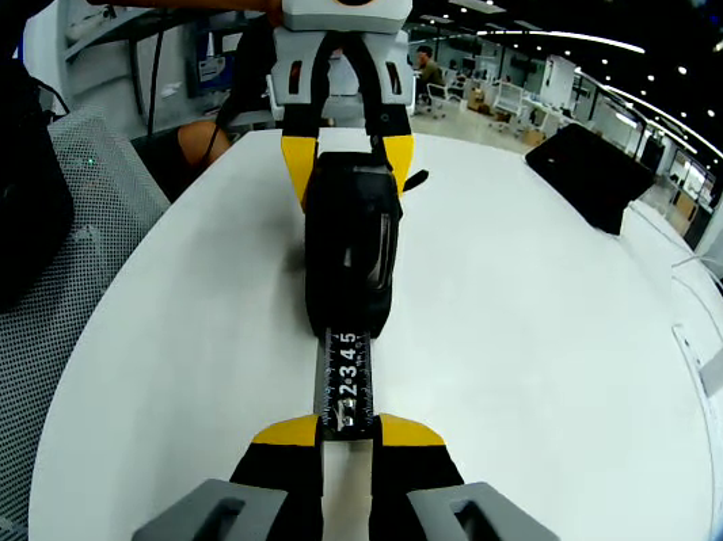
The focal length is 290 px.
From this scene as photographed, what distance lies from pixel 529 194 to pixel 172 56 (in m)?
2.729

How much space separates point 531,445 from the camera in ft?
0.384

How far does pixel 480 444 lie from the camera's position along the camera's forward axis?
120mm

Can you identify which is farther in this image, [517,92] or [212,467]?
[517,92]

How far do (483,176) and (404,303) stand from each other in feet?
0.915

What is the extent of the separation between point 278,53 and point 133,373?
223mm

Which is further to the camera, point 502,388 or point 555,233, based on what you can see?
point 555,233

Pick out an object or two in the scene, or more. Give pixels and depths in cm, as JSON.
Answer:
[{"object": "case", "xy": [349, 239], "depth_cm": 13.0}]

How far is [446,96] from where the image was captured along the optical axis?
3640mm

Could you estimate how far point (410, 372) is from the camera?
5.92 inches

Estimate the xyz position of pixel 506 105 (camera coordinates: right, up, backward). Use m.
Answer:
(2.298, 2.587, -3.544)

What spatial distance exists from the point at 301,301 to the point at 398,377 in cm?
7.8

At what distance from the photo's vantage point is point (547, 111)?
314.3 centimetres

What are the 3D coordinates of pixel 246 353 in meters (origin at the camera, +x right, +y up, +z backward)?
(-0.065, -0.047, -0.150)

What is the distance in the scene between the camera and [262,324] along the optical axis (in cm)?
16.5

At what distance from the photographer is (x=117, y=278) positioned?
0.586ft

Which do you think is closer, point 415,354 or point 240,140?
point 415,354

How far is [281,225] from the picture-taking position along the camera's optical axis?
9.55 inches
